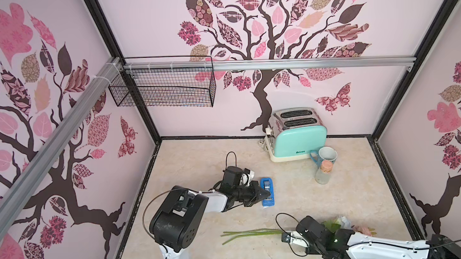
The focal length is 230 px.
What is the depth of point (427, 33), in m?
0.87
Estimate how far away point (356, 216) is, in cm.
95.1
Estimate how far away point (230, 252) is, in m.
0.86
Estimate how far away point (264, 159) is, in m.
1.15
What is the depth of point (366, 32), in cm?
87.5
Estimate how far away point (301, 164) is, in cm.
111.7
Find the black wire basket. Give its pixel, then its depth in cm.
(169, 82), 96.2 cm
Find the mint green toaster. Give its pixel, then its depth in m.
(292, 133), 1.004 m
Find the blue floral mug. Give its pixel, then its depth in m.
(328, 153), 1.058 m
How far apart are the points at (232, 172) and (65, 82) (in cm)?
56.3
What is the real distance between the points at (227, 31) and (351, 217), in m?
0.88
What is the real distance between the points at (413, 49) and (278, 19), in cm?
57.1
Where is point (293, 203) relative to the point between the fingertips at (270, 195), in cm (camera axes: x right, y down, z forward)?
10.3, 4.4, 4.7
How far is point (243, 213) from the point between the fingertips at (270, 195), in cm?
13.9
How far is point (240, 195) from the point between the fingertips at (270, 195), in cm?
14.8
